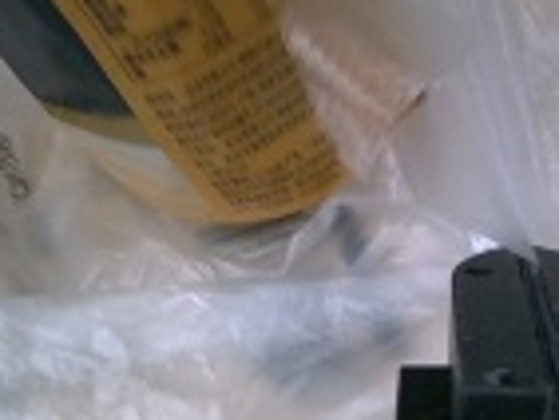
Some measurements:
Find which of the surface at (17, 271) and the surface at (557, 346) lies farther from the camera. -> The surface at (17, 271)
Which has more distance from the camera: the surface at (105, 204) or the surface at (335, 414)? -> The surface at (105, 204)
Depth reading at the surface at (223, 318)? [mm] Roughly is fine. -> 129 mm
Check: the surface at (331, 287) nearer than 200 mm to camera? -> Yes
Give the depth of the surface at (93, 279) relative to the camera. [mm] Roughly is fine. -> 142 mm
